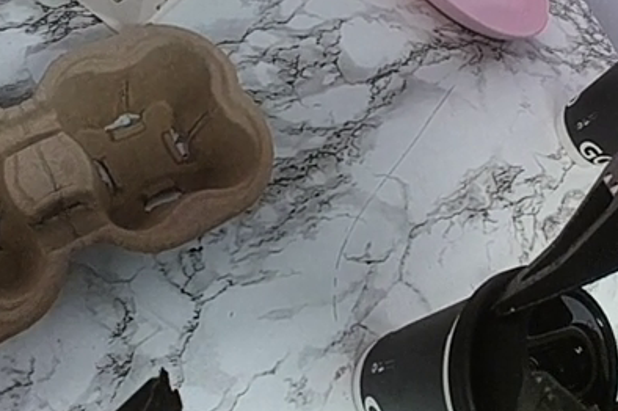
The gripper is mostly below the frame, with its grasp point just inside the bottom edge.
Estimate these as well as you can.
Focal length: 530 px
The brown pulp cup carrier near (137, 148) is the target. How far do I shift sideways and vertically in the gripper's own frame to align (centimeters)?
Aligning the claw with the brown pulp cup carrier near (137, 148) in the gripper frame takes 11.0 centimeters left and 3.1 centimeters down.
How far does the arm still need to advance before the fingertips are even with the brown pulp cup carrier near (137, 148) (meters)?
That'd be 0.174 meters.
